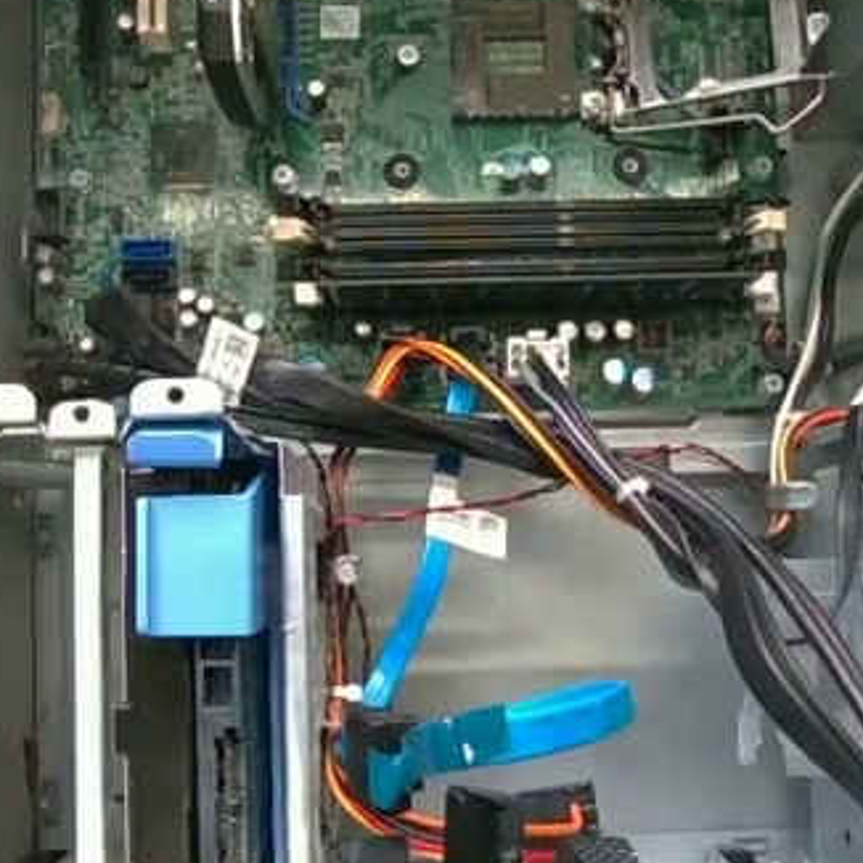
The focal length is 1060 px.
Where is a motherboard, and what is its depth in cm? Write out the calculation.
Location: (459, 86)
Edges: (40, 114), (786, 124)
Span in the image = √((786 - 40)² + (124 - 114)²) = 746 px
Actual span ≈ 24.0 cm
Depth = focal length · actual span / span in the image = 1060 · 24.0 / 746 = 34.1 cm
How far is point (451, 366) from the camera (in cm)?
29.9
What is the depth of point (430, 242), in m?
0.331
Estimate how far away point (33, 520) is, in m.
0.347
